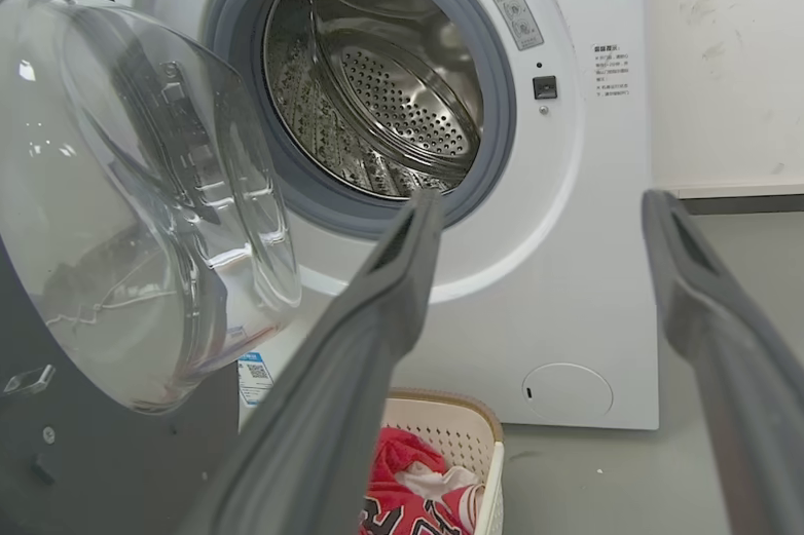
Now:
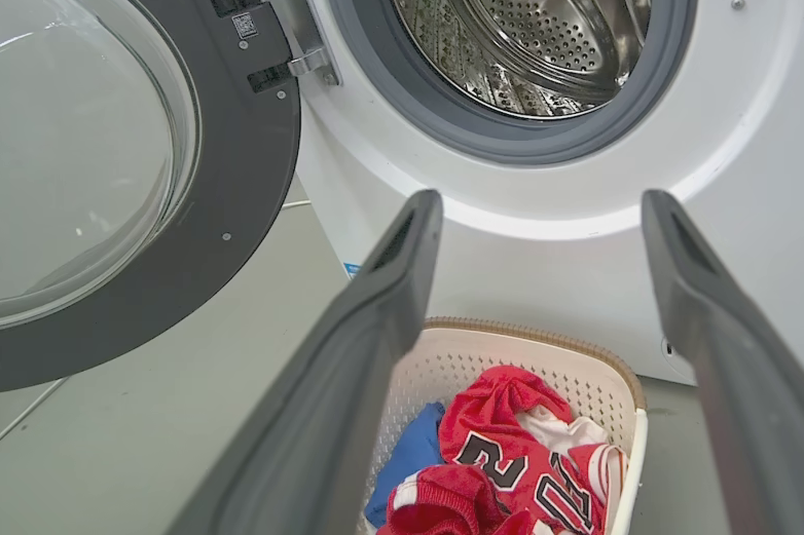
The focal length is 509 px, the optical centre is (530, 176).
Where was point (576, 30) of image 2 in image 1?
[444, 120]
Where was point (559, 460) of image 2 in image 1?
[434, 506]
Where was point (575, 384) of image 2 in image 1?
[447, 435]
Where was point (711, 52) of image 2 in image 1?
[530, 145]
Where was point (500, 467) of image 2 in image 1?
[378, 520]
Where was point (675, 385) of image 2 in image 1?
[537, 427]
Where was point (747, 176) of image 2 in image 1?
[567, 236]
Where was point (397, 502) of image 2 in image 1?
out of view
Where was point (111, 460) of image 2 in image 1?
out of view
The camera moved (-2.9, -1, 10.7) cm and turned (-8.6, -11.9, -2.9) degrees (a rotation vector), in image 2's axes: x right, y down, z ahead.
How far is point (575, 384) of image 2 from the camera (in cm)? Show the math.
In image 1: (447, 435)
Lens distortion: small
Without the rotation = (447, 435) rotated by (8.6, 11.9, 2.9) degrees = (545, 341)
Disparity in y = 341 - 384 = -43 px
Pixels from centre = 341 - 176 = 165 px
Depth = (focal length * move down - pixels from centre * move ahead) / disparity = (509 * (-1) - 165 * 10.7) / (-43) = (-509 - 1765.5) / (-43) = -2274.5 / (-43) = 52.9 cm
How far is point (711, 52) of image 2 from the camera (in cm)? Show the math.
In image 1: (530, 145)
Lens distortion: small
Without the rotation = (530, 145) rotated by (8.6, 11.9, 2.9) degrees = (642, 68)
Disparity in x = 642 - 711 = -69 px
Pixels from centre = 642 - 530 = 112 px
Depth = (focal length * move right - pixels from centre * move ahead) / disparity = (509 * (-2.9) - 112 * 10.7) / (-69) = (-1476.1 - 1198.4) / (-69) = -2674.5 / (-69) = 38.8 cm
